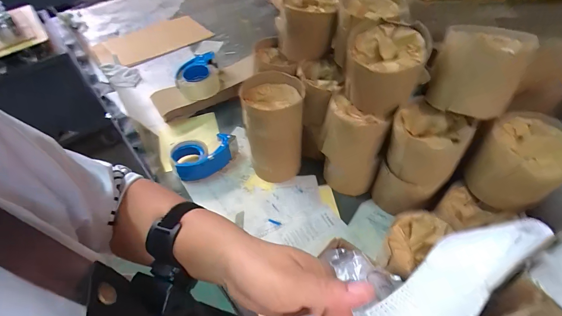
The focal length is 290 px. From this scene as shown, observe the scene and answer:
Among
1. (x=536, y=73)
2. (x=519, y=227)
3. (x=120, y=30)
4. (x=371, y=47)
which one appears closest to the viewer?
(x=519, y=227)

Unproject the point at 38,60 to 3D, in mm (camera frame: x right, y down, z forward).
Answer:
(-1295, -520, 1528)

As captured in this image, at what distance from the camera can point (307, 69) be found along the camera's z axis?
0.607 metres

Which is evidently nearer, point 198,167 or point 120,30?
point 198,167

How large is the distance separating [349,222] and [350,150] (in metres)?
0.151

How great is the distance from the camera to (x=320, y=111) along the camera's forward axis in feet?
2.041

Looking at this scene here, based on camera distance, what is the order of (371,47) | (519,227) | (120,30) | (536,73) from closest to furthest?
(519,227)
(371,47)
(536,73)
(120,30)

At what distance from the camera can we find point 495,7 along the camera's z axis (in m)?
0.564

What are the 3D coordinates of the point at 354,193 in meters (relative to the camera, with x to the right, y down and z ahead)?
(0.164, 0.080, 0.637)

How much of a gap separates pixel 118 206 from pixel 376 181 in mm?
468

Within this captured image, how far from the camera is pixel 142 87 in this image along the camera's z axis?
0.966 meters

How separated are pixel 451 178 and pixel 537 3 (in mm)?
394

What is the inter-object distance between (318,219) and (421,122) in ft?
0.893

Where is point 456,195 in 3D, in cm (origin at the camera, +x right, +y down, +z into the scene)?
(30.1, 6.5, 49.1)

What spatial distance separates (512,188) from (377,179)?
0.710 feet

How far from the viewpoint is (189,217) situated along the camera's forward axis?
10.86 inches

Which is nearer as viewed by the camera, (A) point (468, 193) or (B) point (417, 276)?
(B) point (417, 276)

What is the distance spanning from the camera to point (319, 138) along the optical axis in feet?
1.806

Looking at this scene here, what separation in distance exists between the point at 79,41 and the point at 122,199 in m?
1.314

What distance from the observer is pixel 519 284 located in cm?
34.6

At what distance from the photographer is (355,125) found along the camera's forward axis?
50.1cm

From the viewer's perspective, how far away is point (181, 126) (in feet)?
2.646

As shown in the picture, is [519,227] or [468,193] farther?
[468,193]
